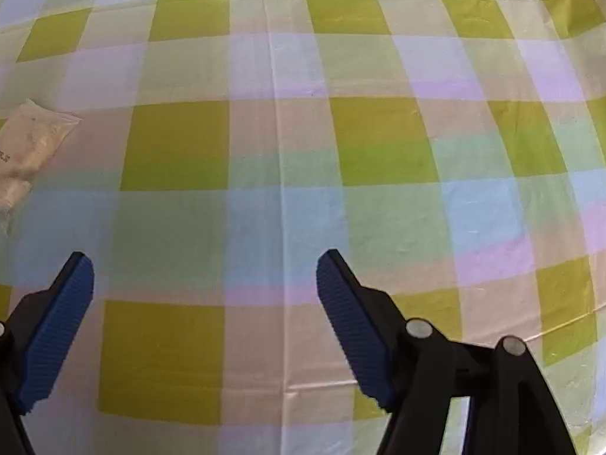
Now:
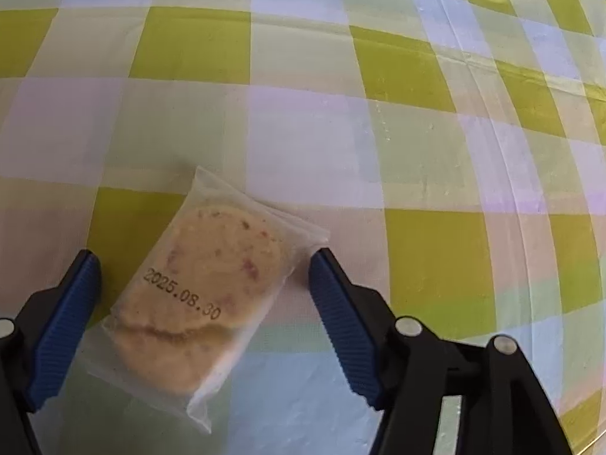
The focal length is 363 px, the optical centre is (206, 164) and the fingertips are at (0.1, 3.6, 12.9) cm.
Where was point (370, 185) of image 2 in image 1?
[129, 93]
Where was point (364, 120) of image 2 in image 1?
[139, 55]
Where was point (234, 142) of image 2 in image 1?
[56, 84]
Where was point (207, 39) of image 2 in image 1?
[60, 30]
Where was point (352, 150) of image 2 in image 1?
[124, 75]
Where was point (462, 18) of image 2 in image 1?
out of view
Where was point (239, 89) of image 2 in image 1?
[68, 55]
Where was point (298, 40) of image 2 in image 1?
[116, 16]
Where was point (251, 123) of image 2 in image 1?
[68, 72]
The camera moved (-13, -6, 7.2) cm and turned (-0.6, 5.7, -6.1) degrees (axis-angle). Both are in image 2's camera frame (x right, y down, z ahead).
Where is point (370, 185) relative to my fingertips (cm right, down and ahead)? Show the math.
Same point in image 1: (129, 93)
Lens distortion: large, but it mostly cancels out here
Corrected for the turn = (129, 93) rotated by (0.6, -5.7, 6.1) degrees = (99, 77)
Shift in x = 99 - 370 = -271 px
Pixels from centre = 99 - 206 = -107 px
Depth = (focal length · move right - pixels from centre · move ahead) / shift = (363 · (-13) - (-107) · 7.2) / (-271) = (-4719 - (-770.4)) / (-271) = -3948.6 / (-271) = 14.6 cm
Right of the camera ≈ 7.1 cm
Down from the camera ≈ 0.9 cm
From the fingertips = (right, down, depth) - fingertips = (7.1, 0.9, 14.6) - (0.1, 3.6, 12.9) = (7.0, -2.7, 1.7) cm
Between the fingers? no
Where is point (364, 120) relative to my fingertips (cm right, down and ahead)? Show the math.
Same point in image 1: (139, 55)
Lens distortion: large, but it mostly cancels out here
Corrected for the turn = (139, 55) rotated by (0.6, -5.7, 6.1) degrees = (113, 40)
Shift in x = 113 - 364 = -251 px
Pixels from centre = 113 - 206 = -93 px
Depth = (focal length · move right - pixels from centre · move ahead) / shift = (363 · (-13) - (-93) · 7.2) / (-251) = (-4719 - (-669.6)) / (-251) = -4049.4 / (-251) = 16.1 cm
Right of the camera ≈ 7.5 cm
Down from the camera ≈ -2.1 cm
From the fingertips = (right, down, depth) - fingertips = (7.5, -2.1, 16.1) - (0.1, 3.6, 12.9) = (7.4, -5.7, 3.2) cm
Between the fingers? no
